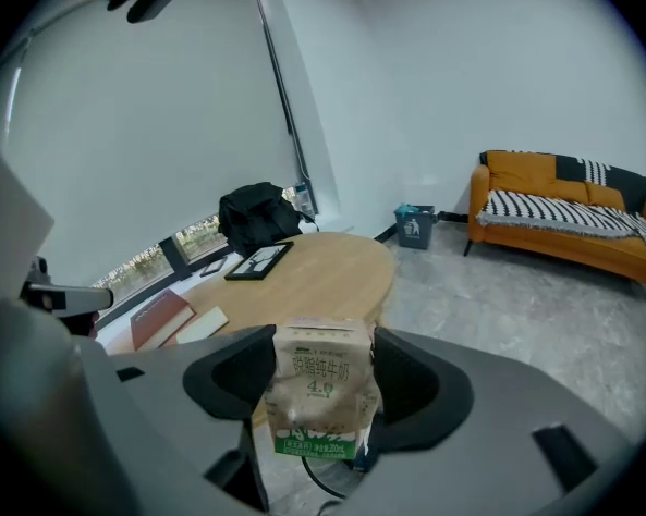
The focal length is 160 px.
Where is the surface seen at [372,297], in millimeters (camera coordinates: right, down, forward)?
(79, 64, 256)

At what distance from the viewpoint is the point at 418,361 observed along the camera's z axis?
5.1 cm

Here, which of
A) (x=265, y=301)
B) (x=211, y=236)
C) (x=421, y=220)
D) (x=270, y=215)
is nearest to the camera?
(x=265, y=301)

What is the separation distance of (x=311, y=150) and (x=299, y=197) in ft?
0.992

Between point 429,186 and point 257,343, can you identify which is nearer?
point 257,343

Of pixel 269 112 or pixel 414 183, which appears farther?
pixel 414 183

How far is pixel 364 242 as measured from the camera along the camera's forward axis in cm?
42.6

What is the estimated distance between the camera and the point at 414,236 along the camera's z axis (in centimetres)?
107.3

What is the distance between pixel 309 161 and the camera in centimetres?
94.3

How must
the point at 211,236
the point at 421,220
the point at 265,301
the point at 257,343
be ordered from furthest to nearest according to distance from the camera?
the point at 421,220 → the point at 211,236 → the point at 265,301 → the point at 257,343

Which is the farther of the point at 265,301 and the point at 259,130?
the point at 259,130

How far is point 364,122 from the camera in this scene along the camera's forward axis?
0.886 metres

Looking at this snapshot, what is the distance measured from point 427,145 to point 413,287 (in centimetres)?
127.0

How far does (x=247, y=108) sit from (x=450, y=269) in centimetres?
149.9

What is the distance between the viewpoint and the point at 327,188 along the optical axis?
0.948m

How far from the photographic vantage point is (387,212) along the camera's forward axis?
4.083 ft

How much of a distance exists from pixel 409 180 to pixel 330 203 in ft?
3.184

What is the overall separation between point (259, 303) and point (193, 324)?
13.6 cm

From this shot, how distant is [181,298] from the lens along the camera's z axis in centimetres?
33.9

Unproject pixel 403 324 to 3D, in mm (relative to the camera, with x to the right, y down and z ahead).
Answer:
(349, 294, 648)

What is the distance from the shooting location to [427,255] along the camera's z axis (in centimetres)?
100.5

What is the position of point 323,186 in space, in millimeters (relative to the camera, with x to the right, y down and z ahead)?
(-1, -443, 970)

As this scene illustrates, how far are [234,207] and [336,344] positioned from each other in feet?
2.624
